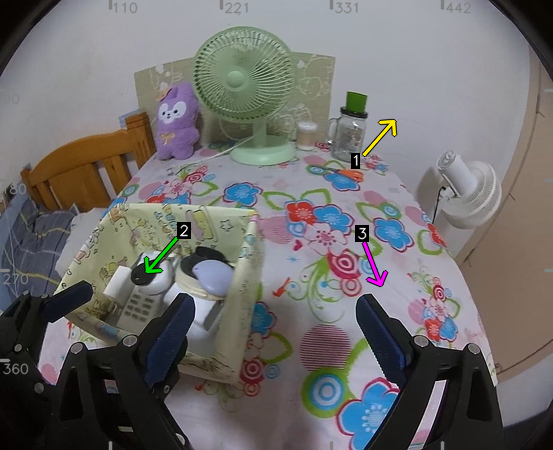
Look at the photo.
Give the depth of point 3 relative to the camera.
26.2 centimetres.
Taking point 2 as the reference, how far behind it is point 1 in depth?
34.2 centimetres.
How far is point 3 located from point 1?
58.3 centimetres.
